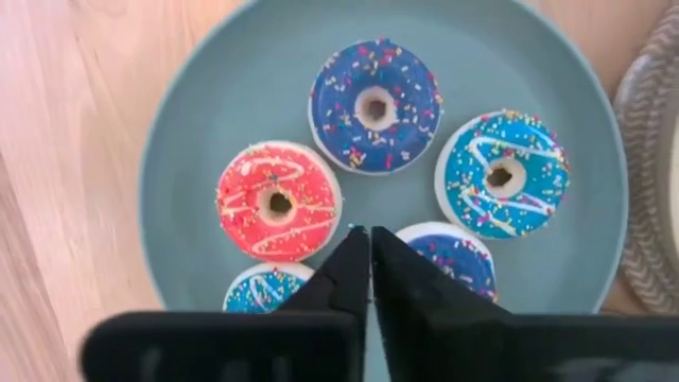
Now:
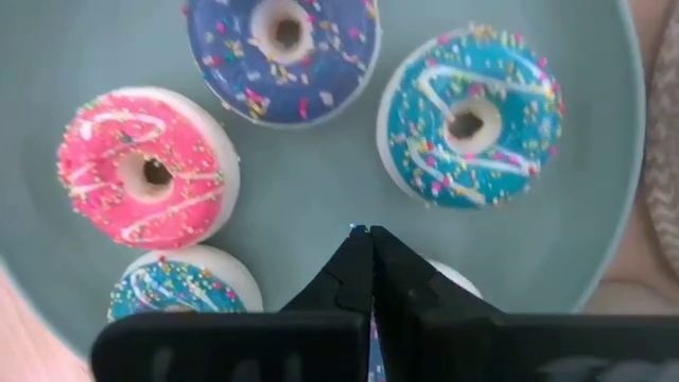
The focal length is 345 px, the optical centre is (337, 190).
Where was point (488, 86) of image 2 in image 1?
[517, 151]
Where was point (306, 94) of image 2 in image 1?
[391, 152]
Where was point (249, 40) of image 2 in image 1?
[354, 115]
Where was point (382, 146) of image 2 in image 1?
[439, 190]
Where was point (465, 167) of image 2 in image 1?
[500, 206]
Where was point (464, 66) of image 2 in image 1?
[500, 137]
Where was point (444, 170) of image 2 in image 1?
[485, 208]
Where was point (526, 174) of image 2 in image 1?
[545, 213]
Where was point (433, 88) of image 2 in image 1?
[479, 151]
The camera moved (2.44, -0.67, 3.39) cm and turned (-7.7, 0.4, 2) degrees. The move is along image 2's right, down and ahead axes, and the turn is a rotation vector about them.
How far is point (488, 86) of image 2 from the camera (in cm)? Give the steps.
Match in image 1: (517, 151)
Lens distortion: small
Without the rotation = (517, 151) rotated by (7.7, -0.4, -2) degrees = (516, 97)
Disparity in x = 516 - 488 = 28 px
Pixels from centre = 516 - 337 = 179 px
Depth = (focal length * move right - pixels from centre * move ahead) / disparity = (345 * 2.44 - 179 * 3.39) / 28 = (841.8 - 606.81) / 28 = 234.99 / 28 = 8.4 cm
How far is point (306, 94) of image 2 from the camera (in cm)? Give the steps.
Match in image 1: (391, 152)
Lens distortion: small
Without the rotation = (391, 152) rotated by (7.7, -0.4, -2) degrees = (388, 102)
Disparity in x = 388 - 306 = 82 px
Pixels from centre = 388 - 337 = 51 px
Depth = (focal length * move right - pixels from centre * move ahead) / disparity = (345 * 2.44 - 51 * 3.39) / 82 = (841.8 - 172.89) / 82 = 668.91 / 82 = 8.2 cm
